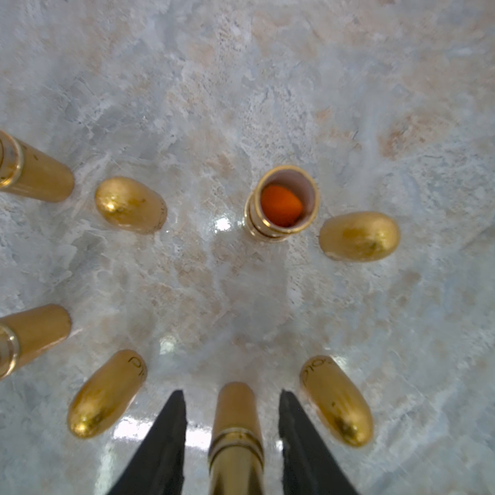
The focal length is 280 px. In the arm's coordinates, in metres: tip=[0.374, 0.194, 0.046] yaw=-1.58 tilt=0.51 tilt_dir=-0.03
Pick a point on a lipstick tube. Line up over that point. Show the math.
Lipstick tube: pixel (237, 429)
Spot straight below the gripper: (237, 364)
Offset right in the picture ≈ 0.000 m
Offset up in the picture ≈ -0.008 m
Picture right, in the arm's axes = (cos(yaw), sin(yaw)) = (cos(-1.58), sin(-1.58)) = (-0.009, -1.000)
Picture up, in the arm's axes = (-sin(yaw), cos(yaw)) = (1.000, -0.009)
Move = offset right * picture right + offset up * picture up = 0.000 * (-0.009, -1.000) + (-0.008) * (1.000, -0.009) = (-0.008, 0.000) m
New position = tip + move = (0.374, 0.194) + (-0.008, 0.000) = (0.366, 0.194) m
Distance to move = sqrt((-0.008)^2 + 0.000^2) = 0.008 m
Already lined up (within 0.02 m)? 0.008 < 0.02, so yes
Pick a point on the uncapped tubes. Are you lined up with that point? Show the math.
Uncapped tubes: pixel (283, 204)
Spot straight below the gripper: (237, 364)
Offset right in the picture ≈ 0.011 m
Offset up in the picture ≈ 0.060 m
Picture right, in the arm's axes = (cos(yaw), sin(yaw)) = (cos(-1.58), sin(-1.58)) = (-0.009, -1.000)
Picture up, in the arm's axes = (-sin(yaw), cos(yaw)) = (1.000, -0.009)
Move = offset right * picture right + offset up * picture up = 0.011 * (-0.009, -1.000) + 0.060 * (1.000, -0.009) = (0.060, -0.012) m
New position = tip + move = (0.374, 0.194) + (0.060, -0.012) = (0.434, 0.182) m
Distance to move = sqrt(0.060^2 + (-0.012)^2) = 0.061 m
Lined up (within 0.02 m)? 0.061 >= 0.02, so no
